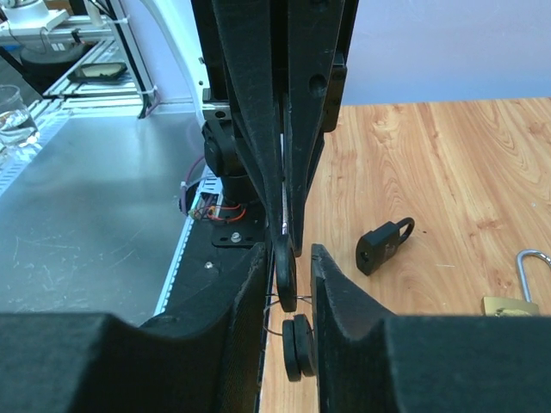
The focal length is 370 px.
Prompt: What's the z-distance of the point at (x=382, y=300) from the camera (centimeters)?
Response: around 42.0 centimeters

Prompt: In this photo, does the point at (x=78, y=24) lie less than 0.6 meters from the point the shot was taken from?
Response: no

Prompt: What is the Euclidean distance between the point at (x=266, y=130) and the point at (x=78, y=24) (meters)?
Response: around 1.279 meters

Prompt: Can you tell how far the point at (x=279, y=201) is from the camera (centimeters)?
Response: around 17.2 centimeters

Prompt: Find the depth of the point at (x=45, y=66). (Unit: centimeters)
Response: around 136.5 centimeters

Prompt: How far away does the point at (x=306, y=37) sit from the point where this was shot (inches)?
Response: around 5.8 inches

